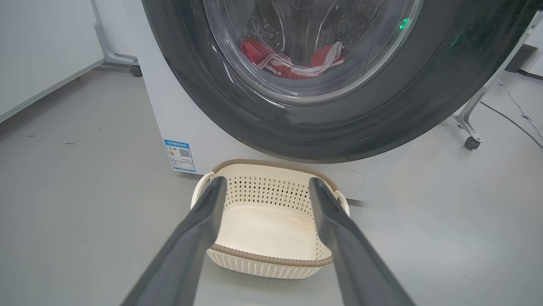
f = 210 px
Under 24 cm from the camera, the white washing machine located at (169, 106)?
no
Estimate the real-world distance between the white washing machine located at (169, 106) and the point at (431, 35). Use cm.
47.1
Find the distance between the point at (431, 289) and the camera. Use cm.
43.7
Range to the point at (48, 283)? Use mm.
375
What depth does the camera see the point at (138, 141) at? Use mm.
695
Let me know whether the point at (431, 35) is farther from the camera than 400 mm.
no
